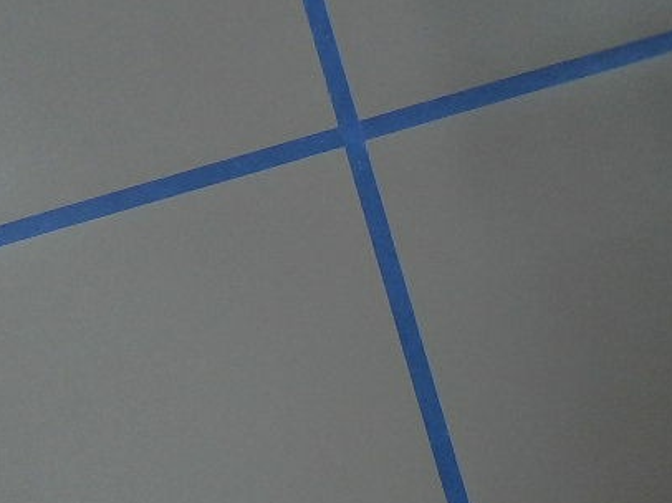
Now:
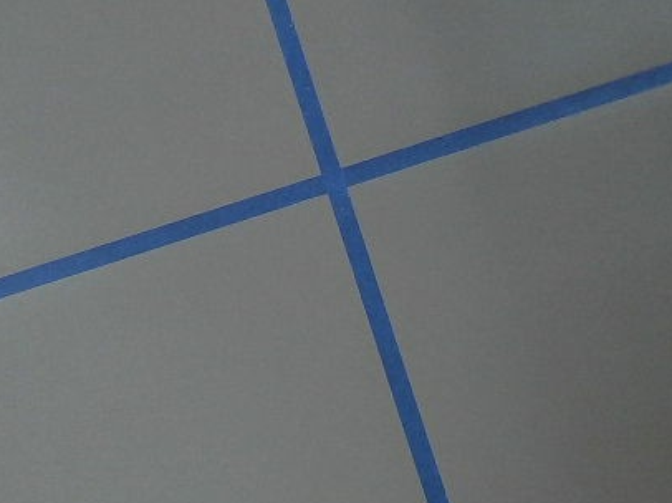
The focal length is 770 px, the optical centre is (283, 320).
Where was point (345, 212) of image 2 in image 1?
[361, 166]
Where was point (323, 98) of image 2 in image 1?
[342, 48]
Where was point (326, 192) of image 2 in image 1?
[343, 145]
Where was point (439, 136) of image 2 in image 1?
[460, 91]
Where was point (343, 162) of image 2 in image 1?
[361, 115]
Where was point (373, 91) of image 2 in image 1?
[393, 43]
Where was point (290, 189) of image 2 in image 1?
[305, 141]
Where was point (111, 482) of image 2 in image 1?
[113, 437]
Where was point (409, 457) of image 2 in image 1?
[419, 419]
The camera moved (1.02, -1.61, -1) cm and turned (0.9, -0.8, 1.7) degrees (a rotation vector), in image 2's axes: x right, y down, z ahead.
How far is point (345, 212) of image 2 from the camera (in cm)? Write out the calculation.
In image 1: (361, 166)
Lens distortion: small
With the camera's turn undone = (361, 166) rotated by (-0.9, 0.8, -1.7) degrees = (367, 176)
Parallax in y = 176 - 212 = -36 px
Pixels from centre = 176 - 320 = -144 px
Depth = (focal length × move down - pixels from centre × move ahead) / parallax = (770 × (-1.61) - (-144) × (-1)) / (-36) = (-1239.7 - 144) / (-36) = -1383.7 / (-36) = 38.4 cm
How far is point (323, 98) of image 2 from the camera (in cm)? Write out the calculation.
In image 1: (342, 48)
Lens distortion: small
With the camera's turn undone = (342, 48) rotated by (-0.9, 0.8, -1.7) degrees = (345, 59)
Parallax in y = 59 - 98 = -39 px
Pixels from centre = 59 - 320 = -261 px
Depth = (focal length × move down - pixels from centre × move ahead) / parallax = (770 × (-1.61) - (-261) × (-1)) / (-39) = (-1239.7 - 261) / (-39) = -1500.7 / (-39) = 38.5 cm
